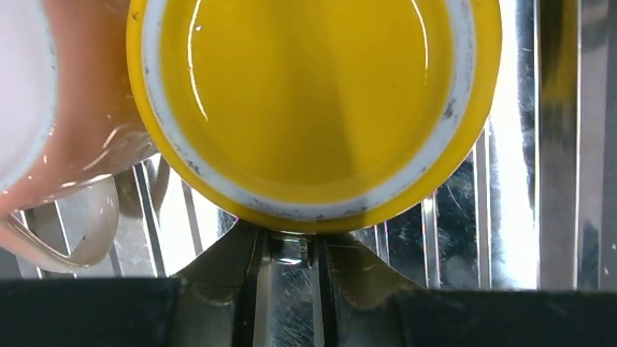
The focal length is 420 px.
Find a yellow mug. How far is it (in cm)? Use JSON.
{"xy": [312, 55], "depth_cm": 9.3}
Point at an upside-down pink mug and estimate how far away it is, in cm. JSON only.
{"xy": [5, 55], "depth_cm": 9.5}
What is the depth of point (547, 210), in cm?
17.7
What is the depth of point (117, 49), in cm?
11.0
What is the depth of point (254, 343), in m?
0.089
